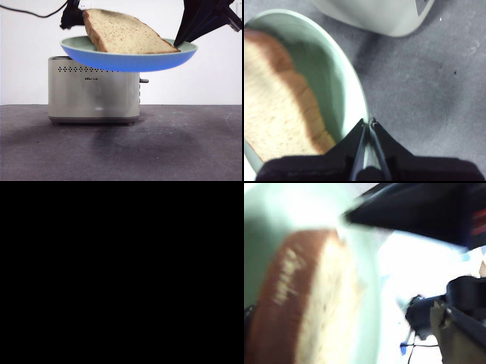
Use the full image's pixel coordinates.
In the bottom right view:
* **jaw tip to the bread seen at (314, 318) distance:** 3.6 centimetres
